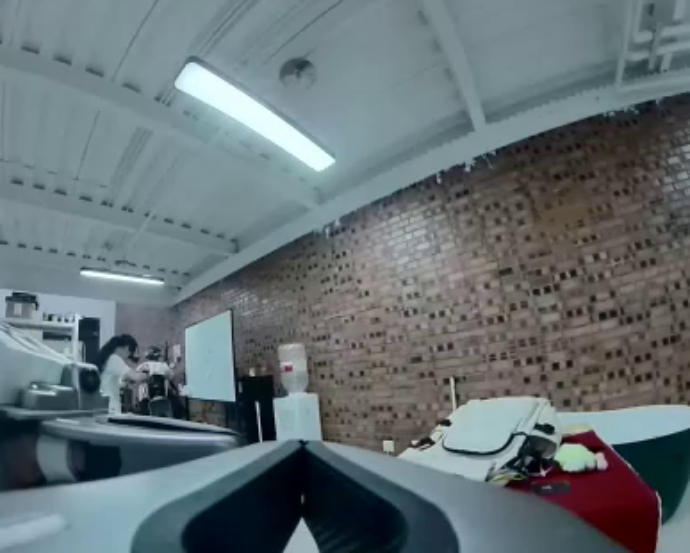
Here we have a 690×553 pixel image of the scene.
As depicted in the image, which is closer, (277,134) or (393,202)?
(277,134)

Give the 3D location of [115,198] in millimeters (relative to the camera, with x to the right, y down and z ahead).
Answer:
(-2253, -859, 2111)

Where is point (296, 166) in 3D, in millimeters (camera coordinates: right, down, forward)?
(-426, -1026, 2422)

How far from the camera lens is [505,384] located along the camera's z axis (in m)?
1.557

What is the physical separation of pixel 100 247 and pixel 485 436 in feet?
14.180

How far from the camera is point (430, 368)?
1.843m

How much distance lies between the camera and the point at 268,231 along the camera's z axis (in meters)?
3.123

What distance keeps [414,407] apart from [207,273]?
3.423 m

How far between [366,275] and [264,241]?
4.802 ft

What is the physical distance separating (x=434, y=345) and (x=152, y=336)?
15.676ft

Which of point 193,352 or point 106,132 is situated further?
point 193,352

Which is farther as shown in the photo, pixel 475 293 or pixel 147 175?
pixel 147 175

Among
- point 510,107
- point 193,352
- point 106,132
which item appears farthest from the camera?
point 193,352

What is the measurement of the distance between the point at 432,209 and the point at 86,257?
447.2 centimetres

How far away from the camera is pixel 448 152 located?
6.797ft

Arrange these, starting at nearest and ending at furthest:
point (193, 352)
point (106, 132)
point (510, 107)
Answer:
point (106, 132) → point (510, 107) → point (193, 352)

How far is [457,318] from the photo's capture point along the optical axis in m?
1.821

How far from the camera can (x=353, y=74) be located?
1632 mm

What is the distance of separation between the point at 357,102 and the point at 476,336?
6.043 ft

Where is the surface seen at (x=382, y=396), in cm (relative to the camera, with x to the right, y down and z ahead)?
(31.2, 93.4, 198.8)

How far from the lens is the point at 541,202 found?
5.422 feet

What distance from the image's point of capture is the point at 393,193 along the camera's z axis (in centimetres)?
229.6

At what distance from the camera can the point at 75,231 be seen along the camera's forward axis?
2315 millimetres
